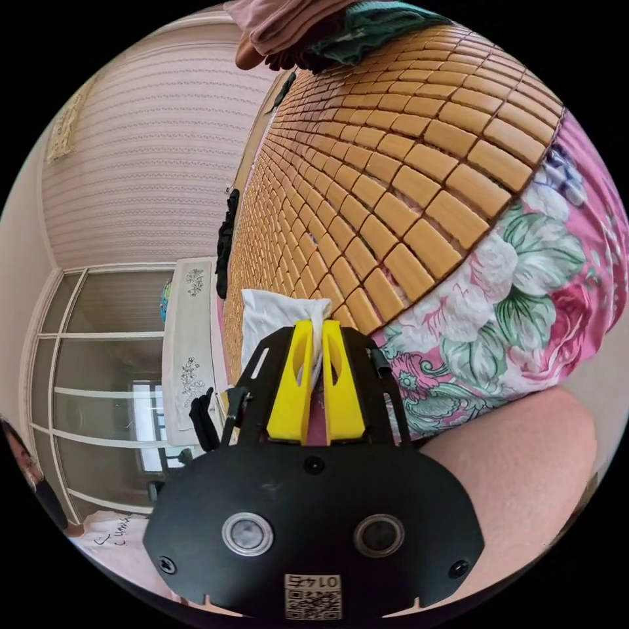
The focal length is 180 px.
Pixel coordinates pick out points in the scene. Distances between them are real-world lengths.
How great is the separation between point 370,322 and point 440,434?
0.109m

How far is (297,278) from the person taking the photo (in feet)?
0.757

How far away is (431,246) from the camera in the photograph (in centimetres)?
8.9

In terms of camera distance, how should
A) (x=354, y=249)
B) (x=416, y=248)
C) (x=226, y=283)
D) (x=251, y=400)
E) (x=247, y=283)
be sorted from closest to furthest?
(x=251, y=400) → (x=416, y=248) → (x=354, y=249) → (x=247, y=283) → (x=226, y=283)

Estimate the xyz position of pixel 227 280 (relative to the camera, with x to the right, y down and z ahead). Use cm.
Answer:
(-56.5, -25.6, 108.5)

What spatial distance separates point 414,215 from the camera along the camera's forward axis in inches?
3.76

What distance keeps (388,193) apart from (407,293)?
2.98 inches

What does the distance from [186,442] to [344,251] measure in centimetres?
146.7

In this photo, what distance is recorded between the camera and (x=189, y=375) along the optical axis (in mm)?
1152

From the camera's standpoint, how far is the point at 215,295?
158.1 cm

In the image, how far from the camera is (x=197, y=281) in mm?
1600

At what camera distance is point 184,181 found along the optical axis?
1081mm

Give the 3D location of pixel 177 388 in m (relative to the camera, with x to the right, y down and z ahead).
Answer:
(-1.011, 0.494, 1.072)

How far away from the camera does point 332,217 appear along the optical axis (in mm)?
167

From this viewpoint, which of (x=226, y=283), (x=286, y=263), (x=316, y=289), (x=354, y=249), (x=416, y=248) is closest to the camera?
(x=416, y=248)

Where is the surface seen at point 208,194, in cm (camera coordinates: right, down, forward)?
(-98.1, -115.7, 127.9)

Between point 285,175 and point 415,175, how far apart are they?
0.288 m

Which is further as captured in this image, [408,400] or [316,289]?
[316,289]

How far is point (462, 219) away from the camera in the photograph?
71 mm

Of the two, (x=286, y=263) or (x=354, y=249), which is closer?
(x=354, y=249)

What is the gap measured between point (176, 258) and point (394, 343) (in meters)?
2.337

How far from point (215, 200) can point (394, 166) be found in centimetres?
189.5
